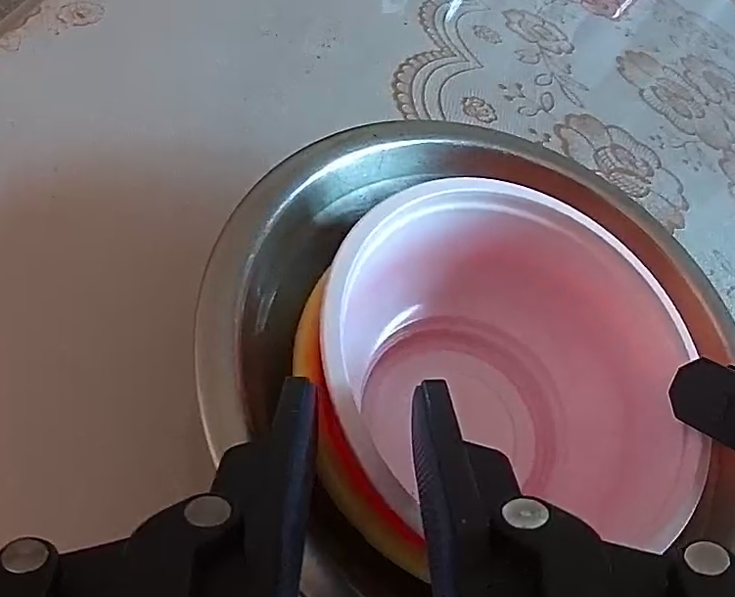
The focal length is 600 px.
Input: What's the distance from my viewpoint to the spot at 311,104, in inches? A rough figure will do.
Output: It's about 11 inches away.
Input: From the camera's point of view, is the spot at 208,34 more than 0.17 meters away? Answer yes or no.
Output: Yes.
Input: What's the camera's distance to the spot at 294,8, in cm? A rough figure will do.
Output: 32 centimeters from the camera.
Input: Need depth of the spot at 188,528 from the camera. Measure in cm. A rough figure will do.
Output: 8 centimeters.
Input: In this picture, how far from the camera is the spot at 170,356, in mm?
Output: I'd estimate 182 millimeters.
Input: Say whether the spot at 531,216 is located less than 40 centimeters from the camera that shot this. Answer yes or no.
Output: Yes.
